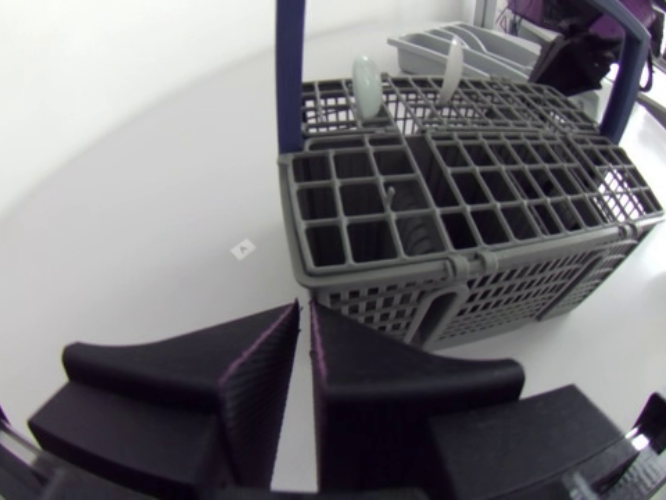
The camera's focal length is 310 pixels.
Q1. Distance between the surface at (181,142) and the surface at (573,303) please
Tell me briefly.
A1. That's roughly 459 millimeters.

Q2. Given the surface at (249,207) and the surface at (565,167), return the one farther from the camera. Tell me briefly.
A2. The surface at (249,207) lies farther out.

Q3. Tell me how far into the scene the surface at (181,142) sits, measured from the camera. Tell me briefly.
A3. Maybe 358 millimeters.

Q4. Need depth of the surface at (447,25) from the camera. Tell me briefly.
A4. Depth: 486 millimeters.

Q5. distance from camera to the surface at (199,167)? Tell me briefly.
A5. I'd say 324 millimeters.

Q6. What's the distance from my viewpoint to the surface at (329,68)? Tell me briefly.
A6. It's 465 millimeters away.

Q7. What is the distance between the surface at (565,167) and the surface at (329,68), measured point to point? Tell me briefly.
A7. The distance is about 441 millimeters.

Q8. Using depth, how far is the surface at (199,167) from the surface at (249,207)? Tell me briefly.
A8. About 99 millimeters, straight-line.

